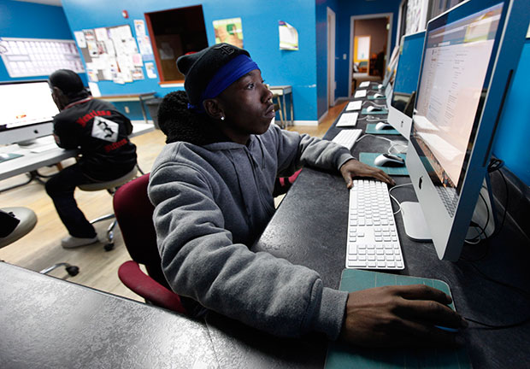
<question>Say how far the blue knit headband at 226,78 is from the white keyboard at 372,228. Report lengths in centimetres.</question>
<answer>~57.9 centimetres</answer>
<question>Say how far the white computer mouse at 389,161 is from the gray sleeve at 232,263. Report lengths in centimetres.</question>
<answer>~77.6 centimetres</answer>
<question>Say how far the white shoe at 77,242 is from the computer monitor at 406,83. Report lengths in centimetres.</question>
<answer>~211.4 centimetres</answer>
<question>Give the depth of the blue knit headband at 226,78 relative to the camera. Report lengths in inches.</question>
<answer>~35.2 inches</answer>
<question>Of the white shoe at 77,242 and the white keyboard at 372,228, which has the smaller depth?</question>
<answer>The white keyboard</answer>
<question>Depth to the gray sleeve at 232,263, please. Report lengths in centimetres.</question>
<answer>~60.1 centimetres</answer>
